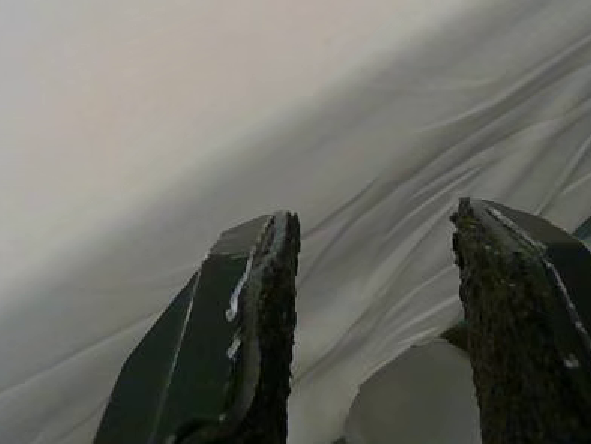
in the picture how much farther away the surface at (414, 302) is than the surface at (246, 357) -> 232 mm
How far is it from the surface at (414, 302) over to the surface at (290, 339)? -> 212 mm
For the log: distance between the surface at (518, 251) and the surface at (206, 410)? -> 43 mm
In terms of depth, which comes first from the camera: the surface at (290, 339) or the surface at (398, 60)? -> the surface at (290, 339)
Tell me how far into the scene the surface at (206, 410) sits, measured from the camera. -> 63 mm
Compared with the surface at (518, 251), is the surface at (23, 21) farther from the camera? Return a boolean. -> true
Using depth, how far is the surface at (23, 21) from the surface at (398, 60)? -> 141 mm
